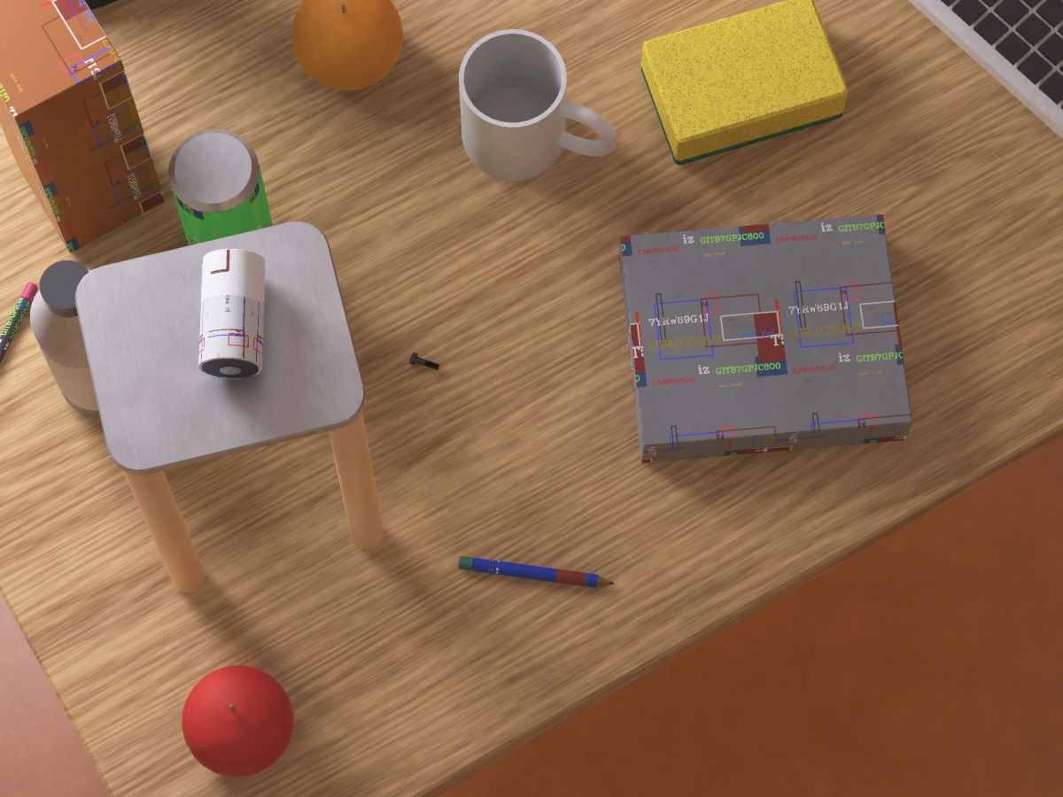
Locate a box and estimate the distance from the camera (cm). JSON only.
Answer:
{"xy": [73, 119], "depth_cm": 164.9}

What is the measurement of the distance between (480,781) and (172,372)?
1.192m

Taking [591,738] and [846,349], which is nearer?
[846,349]

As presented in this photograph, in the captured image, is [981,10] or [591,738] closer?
[981,10]

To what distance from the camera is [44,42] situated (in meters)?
1.624

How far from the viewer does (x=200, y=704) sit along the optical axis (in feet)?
5.416

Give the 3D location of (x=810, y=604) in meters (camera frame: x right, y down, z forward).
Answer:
(0.262, 0.193, 2.696)

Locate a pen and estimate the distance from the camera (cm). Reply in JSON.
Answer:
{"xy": [532, 572], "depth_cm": 172.5}

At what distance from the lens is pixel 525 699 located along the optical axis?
1707 mm

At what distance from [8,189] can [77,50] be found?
217 millimetres

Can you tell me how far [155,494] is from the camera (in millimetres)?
1545

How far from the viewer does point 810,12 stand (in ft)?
5.951

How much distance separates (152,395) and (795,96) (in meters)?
0.498

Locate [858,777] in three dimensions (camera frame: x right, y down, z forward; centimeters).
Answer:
(30.1, 34.8, 264.2)

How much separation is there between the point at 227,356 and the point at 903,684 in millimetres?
1321

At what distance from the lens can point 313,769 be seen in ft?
5.557

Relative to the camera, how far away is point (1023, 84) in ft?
5.982

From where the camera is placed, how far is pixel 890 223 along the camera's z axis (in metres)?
1.807
